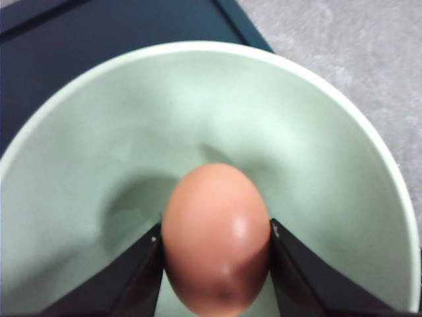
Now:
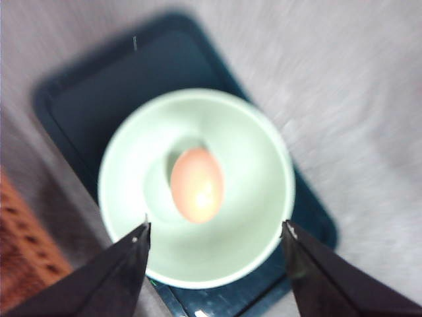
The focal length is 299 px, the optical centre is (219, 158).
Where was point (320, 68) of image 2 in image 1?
[401, 31]
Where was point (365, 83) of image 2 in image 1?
out of view
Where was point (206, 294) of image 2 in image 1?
out of view
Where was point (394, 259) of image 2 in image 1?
out of view
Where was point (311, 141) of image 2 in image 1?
[396, 147]
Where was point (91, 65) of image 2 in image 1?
[24, 17]
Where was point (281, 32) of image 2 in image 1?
out of view
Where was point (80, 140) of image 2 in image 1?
out of view
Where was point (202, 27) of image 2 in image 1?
out of view
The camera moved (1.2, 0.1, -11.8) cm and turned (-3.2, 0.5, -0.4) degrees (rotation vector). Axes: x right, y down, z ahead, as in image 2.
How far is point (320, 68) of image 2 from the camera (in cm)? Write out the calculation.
Same point in image 1: (401, 31)
Lens distortion: small
Without the rotation = (401, 31) rotated by (3.2, -0.5, 0.4) degrees = (403, 13)
Disparity in x = 403 - 320 = 83 px
Pixels from centre = 403 - 219 = 184 px
Depth = (focal length * move right - pixels from centre * move ahead) / disparity = (299 * 1.2 - 184 * (-11.8)) / 83 = (358.8 - (-2171.2)) / 83 = 2530 / 83 = 30.5 cm
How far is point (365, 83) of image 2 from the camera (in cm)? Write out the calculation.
Same point in image 1: out of view, so can't triangulate
Estimated depth ~ 31.2 cm
